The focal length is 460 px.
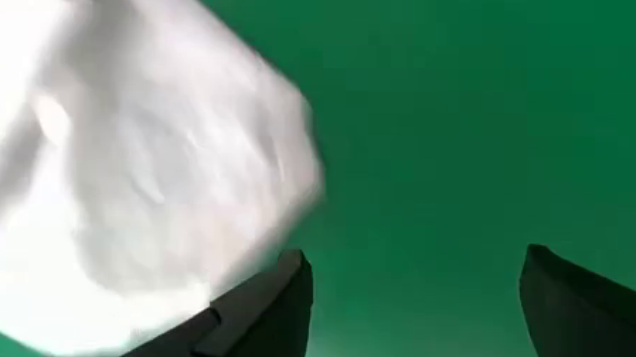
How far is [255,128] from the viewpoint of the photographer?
0.185 m

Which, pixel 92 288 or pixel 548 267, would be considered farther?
pixel 92 288

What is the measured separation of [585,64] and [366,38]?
0.304ft

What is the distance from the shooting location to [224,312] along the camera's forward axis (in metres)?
0.074

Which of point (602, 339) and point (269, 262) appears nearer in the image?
point (602, 339)

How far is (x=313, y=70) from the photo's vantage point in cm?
19.2

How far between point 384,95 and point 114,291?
0.420 feet

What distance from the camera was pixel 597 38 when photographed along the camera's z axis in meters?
0.182

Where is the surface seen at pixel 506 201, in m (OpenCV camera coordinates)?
(0.076, 0.009, 0.177)

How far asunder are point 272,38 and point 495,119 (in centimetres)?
9.8

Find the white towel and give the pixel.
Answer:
(99, 174)

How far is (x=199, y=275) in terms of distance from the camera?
0.595 feet

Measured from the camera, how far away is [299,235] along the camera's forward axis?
0.183 metres

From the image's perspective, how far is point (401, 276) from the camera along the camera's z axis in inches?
6.96

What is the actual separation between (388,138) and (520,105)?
0.184 ft

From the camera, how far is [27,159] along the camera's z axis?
0.577 feet

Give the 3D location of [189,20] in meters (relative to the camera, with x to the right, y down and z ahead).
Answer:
(-0.050, -0.062, 0.189)
